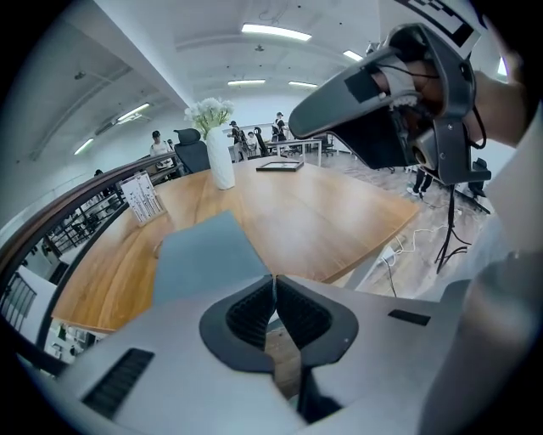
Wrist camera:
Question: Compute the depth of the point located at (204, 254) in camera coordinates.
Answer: 0.167 metres.

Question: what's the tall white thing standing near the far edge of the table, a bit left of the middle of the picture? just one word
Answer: vase

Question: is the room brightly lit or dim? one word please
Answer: bright

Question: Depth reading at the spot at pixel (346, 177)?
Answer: 0.422 metres.

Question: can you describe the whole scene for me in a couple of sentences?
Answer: a gripper with black jaws is held over a wooden table that has a flat grey item, a small white sign and a white vase of flowers on it. on the right, someone's hand is holding another dark grey device. behind the table is a big, bright open office with white walls, ceiling lights and a few people.

